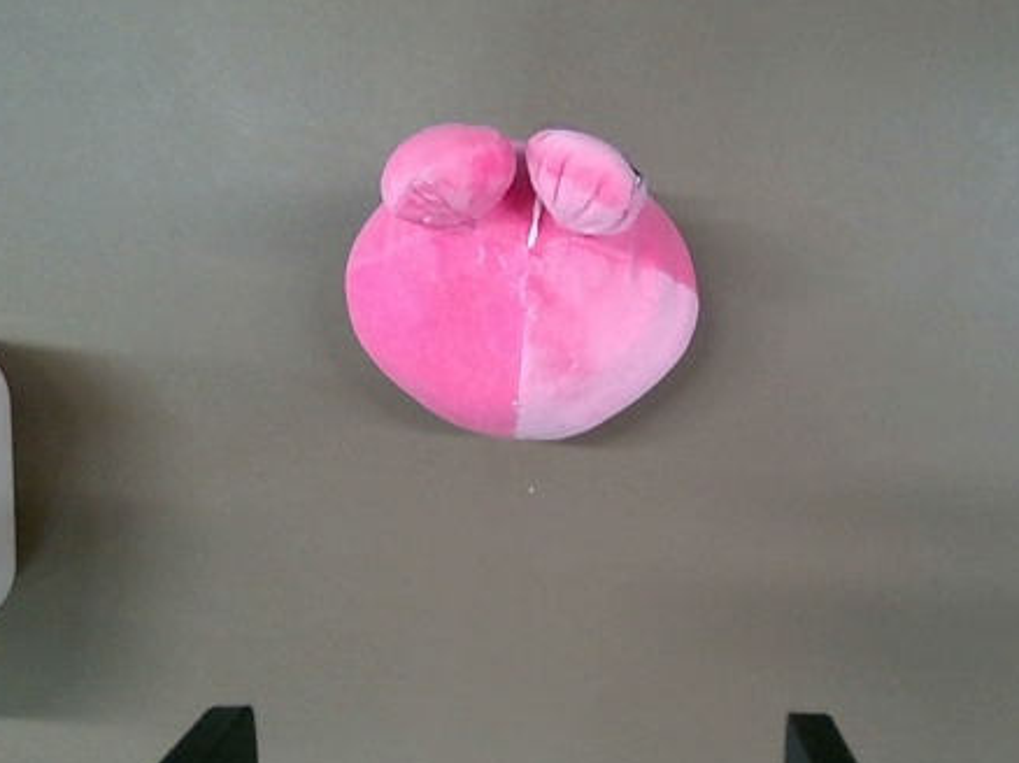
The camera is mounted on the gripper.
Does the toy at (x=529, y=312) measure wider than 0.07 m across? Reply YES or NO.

YES

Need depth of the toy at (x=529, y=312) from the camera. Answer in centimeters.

41.7

